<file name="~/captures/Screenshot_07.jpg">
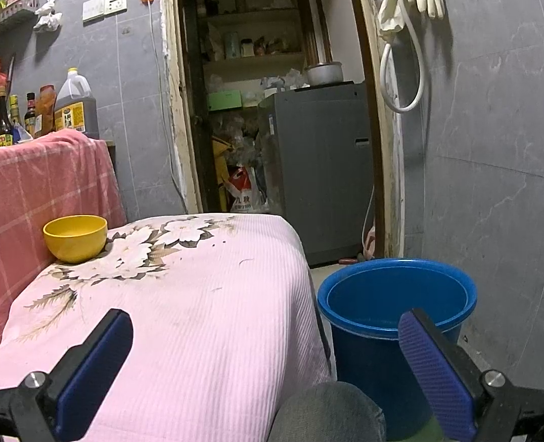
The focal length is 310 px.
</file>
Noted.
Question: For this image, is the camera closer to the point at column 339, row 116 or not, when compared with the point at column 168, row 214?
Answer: no

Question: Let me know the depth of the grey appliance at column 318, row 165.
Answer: about 4.5 ft

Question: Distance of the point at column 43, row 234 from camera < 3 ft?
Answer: yes

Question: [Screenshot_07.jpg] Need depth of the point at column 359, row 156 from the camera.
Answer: about 4.6 ft

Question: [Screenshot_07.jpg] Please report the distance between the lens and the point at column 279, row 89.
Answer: about 7.1 ft

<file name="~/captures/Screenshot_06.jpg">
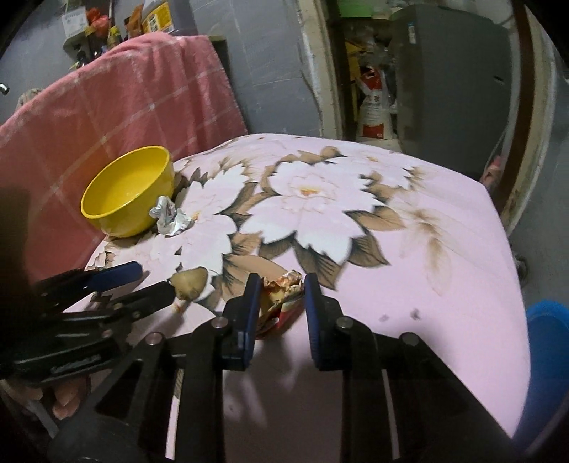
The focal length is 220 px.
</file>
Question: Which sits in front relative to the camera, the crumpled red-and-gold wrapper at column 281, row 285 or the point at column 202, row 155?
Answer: the crumpled red-and-gold wrapper at column 281, row 285

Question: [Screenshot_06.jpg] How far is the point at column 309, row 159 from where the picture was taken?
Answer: about 0.7 ft

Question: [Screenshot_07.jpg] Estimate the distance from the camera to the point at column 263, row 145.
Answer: about 5.7 ft

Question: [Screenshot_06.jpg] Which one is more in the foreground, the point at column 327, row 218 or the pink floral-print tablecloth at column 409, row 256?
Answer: the pink floral-print tablecloth at column 409, row 256

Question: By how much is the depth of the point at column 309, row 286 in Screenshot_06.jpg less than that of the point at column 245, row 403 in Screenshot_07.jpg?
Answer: 0.4 ft

